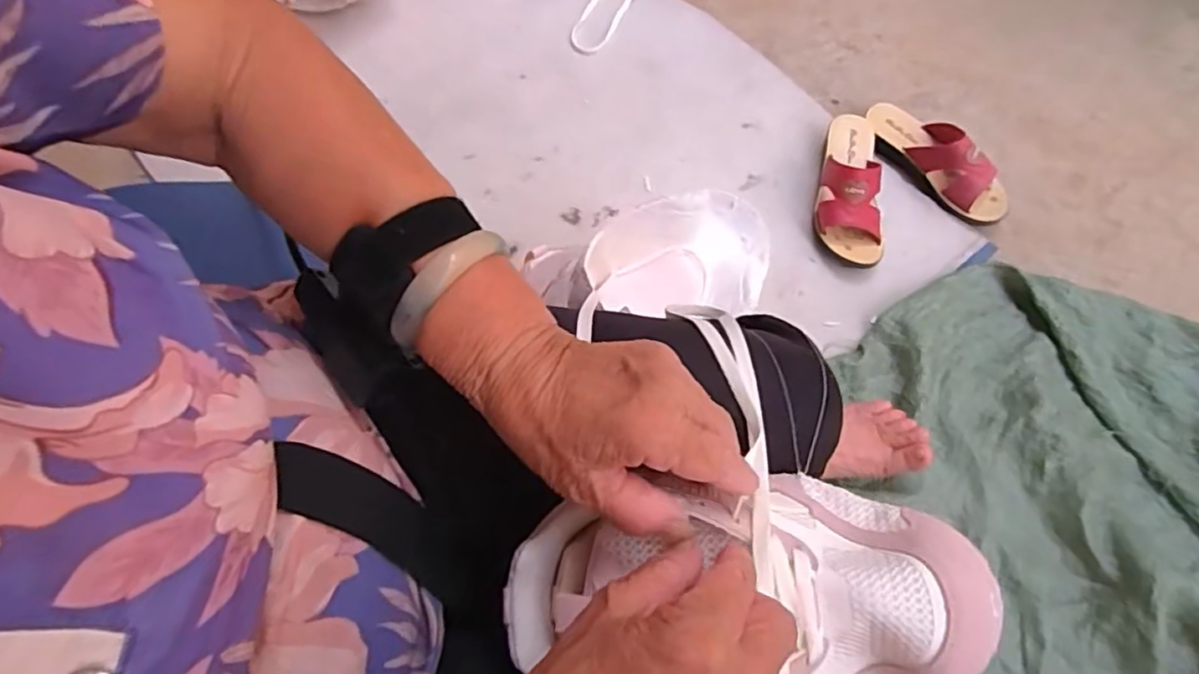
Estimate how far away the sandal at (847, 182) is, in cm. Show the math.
Endpoints: (845, 114), (848, 264)
Real span ~ 19.9 cm
Apparent span = sqrt((848 - 845)**2 + (264 - 114)**2) = 150 px
Focal length ~ 650 px
Distance from the camera = focal length * real span / apparent span = 650 * 19.9 / 150 = 86.2 cm
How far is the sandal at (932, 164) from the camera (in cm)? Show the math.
Endpoints: (876, 103), (1000, 220)
Real span ~ 23.6 cm
Apparent span = sqrt((1000 - 876)**2 + (220 - 103)**2) = 170 px
Distance from the camera = focal length * real span / apparent span = 650 * 23.6 / 170 = 90.2 cm
